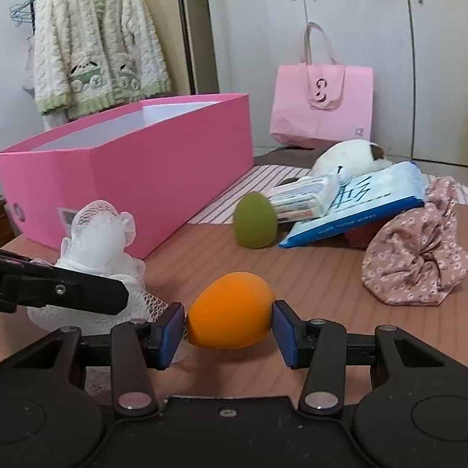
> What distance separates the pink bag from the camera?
The depth is 865 millimetres.
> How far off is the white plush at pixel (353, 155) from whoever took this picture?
About 288 millimetres.
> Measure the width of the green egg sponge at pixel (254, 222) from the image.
Best guess: 38 millimetres.
